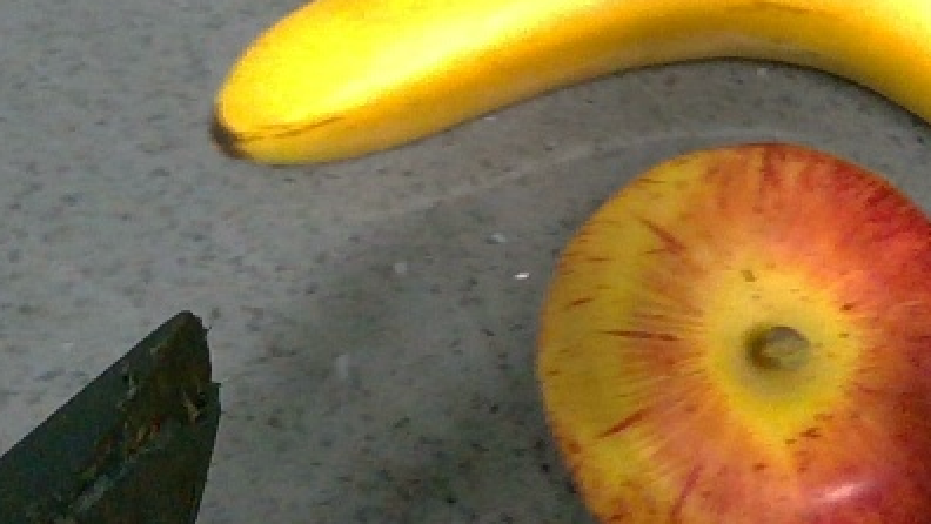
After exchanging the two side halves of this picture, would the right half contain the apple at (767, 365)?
no
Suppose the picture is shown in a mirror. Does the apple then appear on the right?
no
